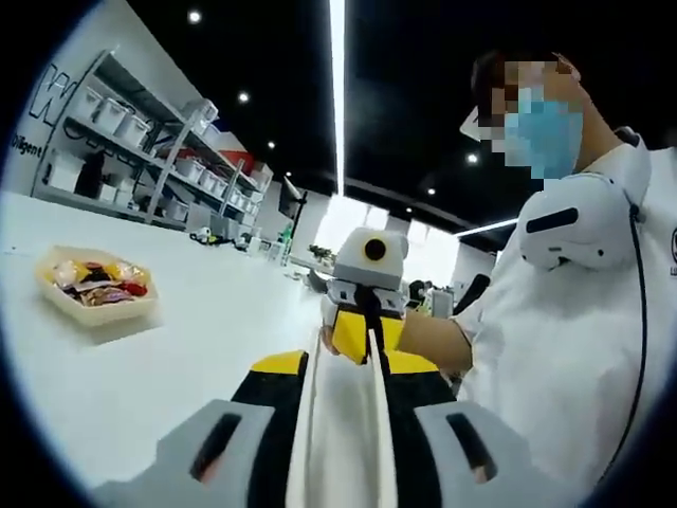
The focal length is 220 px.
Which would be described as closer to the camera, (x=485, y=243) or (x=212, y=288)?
(x=212, y=288)

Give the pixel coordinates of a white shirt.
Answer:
[571, 359]

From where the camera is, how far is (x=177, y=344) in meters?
0.18

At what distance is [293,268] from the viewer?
1.46m

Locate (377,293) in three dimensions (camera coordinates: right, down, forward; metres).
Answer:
(0.035, 0.041, 0.226)

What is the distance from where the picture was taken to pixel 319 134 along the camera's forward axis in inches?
135.59

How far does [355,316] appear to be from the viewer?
16.0cm

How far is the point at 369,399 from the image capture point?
221 mm

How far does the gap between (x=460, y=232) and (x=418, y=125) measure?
11.511 ft

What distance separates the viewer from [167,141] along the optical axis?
1.95 meters

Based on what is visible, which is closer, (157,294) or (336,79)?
(157,294)

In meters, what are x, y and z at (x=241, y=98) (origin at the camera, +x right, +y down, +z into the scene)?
(-1.622, -2.467, 2.650)

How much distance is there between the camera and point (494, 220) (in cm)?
415.6

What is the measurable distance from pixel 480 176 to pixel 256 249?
3.55 metres

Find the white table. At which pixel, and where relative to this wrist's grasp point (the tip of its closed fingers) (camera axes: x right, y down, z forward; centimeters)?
[190,349], offset (-16.4, 5.4, 6.1)

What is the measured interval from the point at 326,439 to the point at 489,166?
12.326ft

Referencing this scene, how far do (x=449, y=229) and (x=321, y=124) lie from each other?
13.476 feet

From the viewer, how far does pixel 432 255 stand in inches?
216.59

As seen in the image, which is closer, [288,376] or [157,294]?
[288,376]

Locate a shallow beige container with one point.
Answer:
(93, 312)
